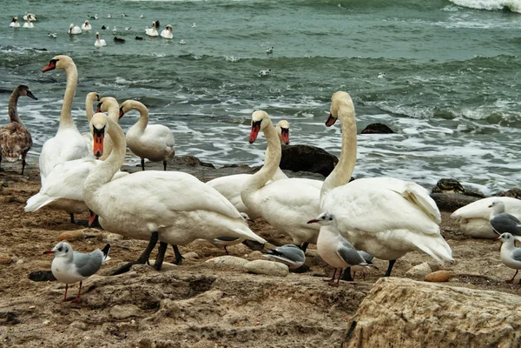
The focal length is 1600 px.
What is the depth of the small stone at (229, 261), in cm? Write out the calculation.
Endpoints: (208, 259), (248, 262)
Real size ≈ 31.1 cm
Size in the image = √((248 - 208)² + (262 - 259)²) = 40 px
Distance from the camera = focal length · real size / size in the image = 1600 · 31.1 / 40 = 1244.0 cm
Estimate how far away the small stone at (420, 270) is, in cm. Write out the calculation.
Endpoints: (406, 276), (430, 267)
Real size ≈ 22.5 cm
Size in the image = √((430 - 406)² + (276 - 267)²) = 26 px
Distance from the camera = focal length · real size / size in the image = 1600 · 22.5 / 26 = 1384.6 cm
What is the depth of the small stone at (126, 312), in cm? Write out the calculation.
Endpoints: (109, 313), (140, 311)
Real size ≈ 19.2 cm
Size in the image = √((140 - 109)² + (313 - 311)²) = 31 px
Distance from the camera = focal length · real size / size in the image = 1600 · 19.2 / 31 = 991.0 cm
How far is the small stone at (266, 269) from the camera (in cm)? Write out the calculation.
Endpoints: (243, 265), (289, 271)
Real size ≈ 34.4 cm
Size in the image = √((289 - 243)² + (271 - 265)²) = 46 px
Distance from the camera = focal length · real size / size in the image = 1600 · 34.4 / 46 = 1196.5 cm
